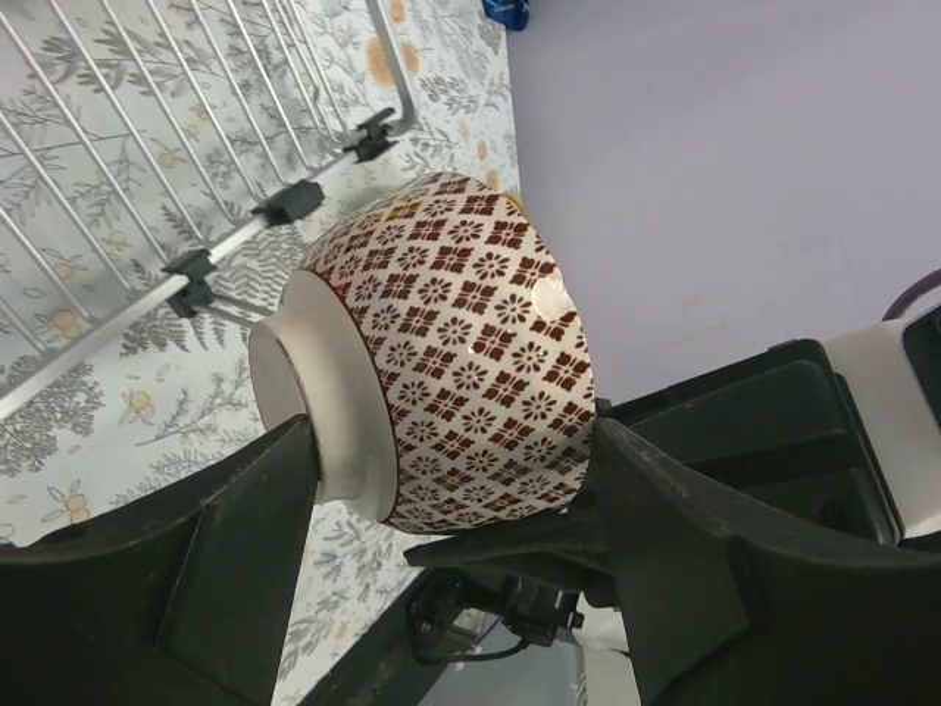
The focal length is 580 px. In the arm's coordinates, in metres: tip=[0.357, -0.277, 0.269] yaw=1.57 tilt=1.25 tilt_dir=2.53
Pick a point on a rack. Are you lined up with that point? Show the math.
Rack: pixel (250, 58)
Where the gripper would land if lowered vertically: (453, 428)
Offset right in the picture ≈ 0.123 m, ignoring height (the point only appears left of the landing spot because of the viewpoint)
Offset up in the picture ≈ 0.218 m
Picture right, in the arm's axes = (cos(yaw), sin(yaw)) = (cos(1.57), sin(1.57)) = (0.001, 1.000)
Picture up, in the arm's axes = (-sin(yaw), cos(yaw)) = (-1.000, 0.001)
Move = offset right * picture right + offset up * picture up = 0.123 * (0.001, 1.000) + 0.218 * (-1.000, 0.001) = (-0.218, 0.123) m
Target = tip + move = (0.357, -0.277) + (-0.218, 0.123) = (0.139, -0.154) m
Length of the move = sqrt((-0.218)^2 + 0.123^2) = 0.250 m
Lined up (within 0.02 m)? 0.250 >= 0.02, so no
